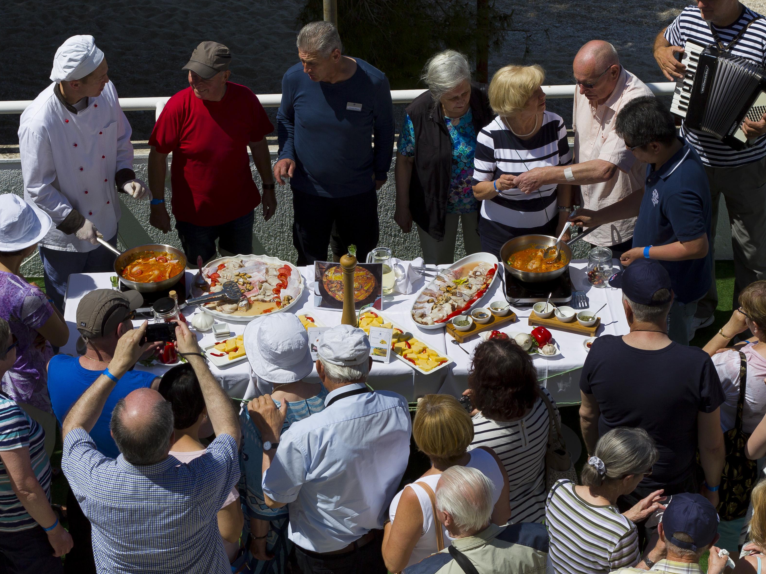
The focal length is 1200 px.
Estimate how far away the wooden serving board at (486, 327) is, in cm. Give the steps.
Opposite edges: (445, 332), (517, 321)
True size ≈ 32.3 cm
Size in pixels = √((517 - 445)² + (332 - 321)²) = 73 px
Distance = focal length × true size / size in pixels = 1200 × 32.3 / 73 = 531.0 cm
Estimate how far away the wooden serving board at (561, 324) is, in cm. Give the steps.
Opposite edges: (529, 319), (603, 326)
True size ≈ 33.5 cm
Size in pixels = √((603 - 529)² + (326 - 319)²) = 74 px
Distance = focal length × true size / size in pixels = 1200 × 33.5 / 74 = 543.2 cm
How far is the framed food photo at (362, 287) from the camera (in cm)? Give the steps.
Opposite edges: (315, 281), (381, 281)
True size ≈ 31.5 cm
Size in pixels = 381 - 315 = 66 px
Distance = focal length × true size / size in pixels = 1200 × 31.5 / 66 = 572.7 cm
